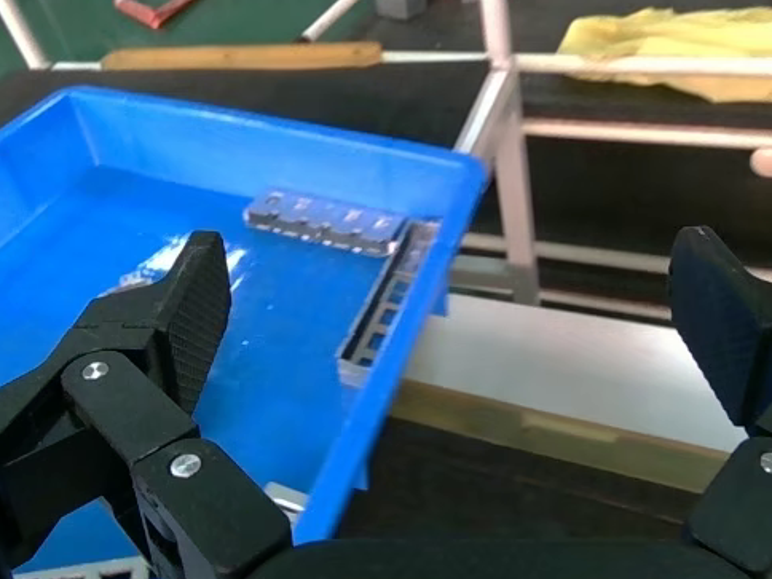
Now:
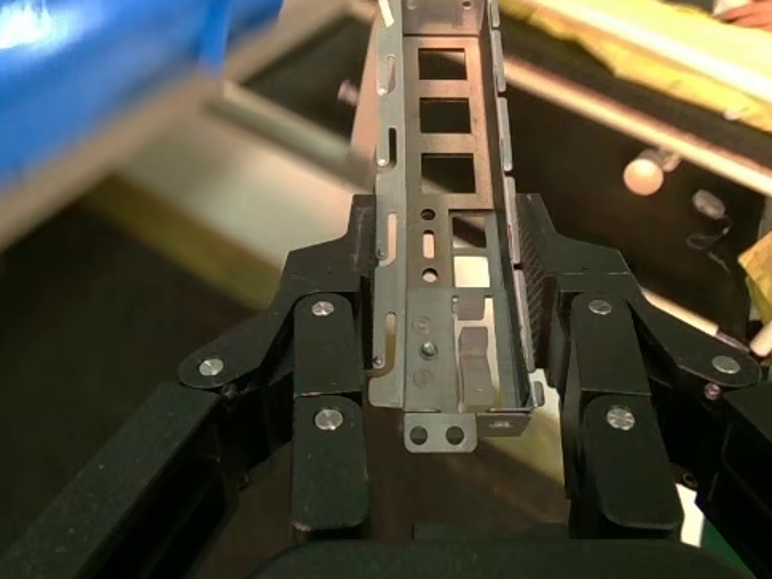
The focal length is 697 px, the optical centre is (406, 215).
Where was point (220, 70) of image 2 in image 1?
[444, 310]
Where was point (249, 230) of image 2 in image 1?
[466, 378]
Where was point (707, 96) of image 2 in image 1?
out of view
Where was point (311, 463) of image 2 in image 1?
on the gripper
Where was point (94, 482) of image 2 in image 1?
on the gripper
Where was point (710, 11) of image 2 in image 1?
out of view
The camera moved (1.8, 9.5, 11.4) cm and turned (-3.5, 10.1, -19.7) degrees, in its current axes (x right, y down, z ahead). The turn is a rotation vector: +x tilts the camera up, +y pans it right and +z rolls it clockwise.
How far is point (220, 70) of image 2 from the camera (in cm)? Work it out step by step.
Same point in image 1: (444, 310)
Lens distortion: small
With the camera's turn undone = (444, 310) rotated by (3.5, -10.1, 19.7) degrees = (296, 255)
Shift in y = 255 - 70 = 185 px
Pixels from centre = 255 - 215 = 40 px
Depth = (focal length × move down - pixels from centre × move ahead) / shift = (697 × 9.5 - 40 × 11.4) / 185 = (6621.5 - 456) / 185 = 6165.5 / 185 = 33.3 cm
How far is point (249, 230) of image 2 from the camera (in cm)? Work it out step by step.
Same point in image 1: (466, 378)
Lens distortion: small
With the camera's turn undone = (466, 378) rotated by (3.5, -10.1, 19.7) degrees = (294, 325)
Shift in y = 325 - 230 = 95 px
Pixels from centre = 325 - 215 = 110 px
Depth = (focal length × move down - pixels from centre × move ahead) / shift = (697 × 9.5 - 110 × 11.4) / 95 = (6621.5 - 1254) / 95 = 5367.5 / 95 = 56.5 cm
